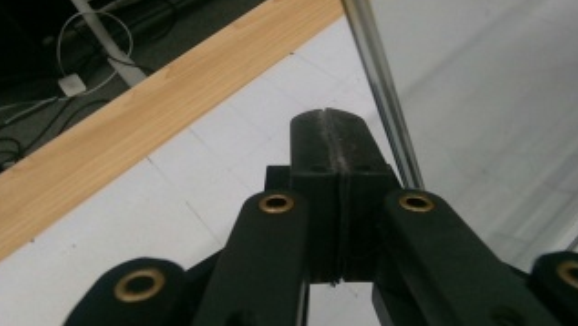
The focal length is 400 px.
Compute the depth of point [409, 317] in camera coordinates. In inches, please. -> 3.0 inches.
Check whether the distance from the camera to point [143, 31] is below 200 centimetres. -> Yes.
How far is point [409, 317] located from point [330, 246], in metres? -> 0.025 metres.
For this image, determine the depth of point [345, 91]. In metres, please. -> 0.248 metres.
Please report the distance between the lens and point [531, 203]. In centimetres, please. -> 18.1 centimetres.
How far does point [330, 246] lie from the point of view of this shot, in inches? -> 3.7 inches.
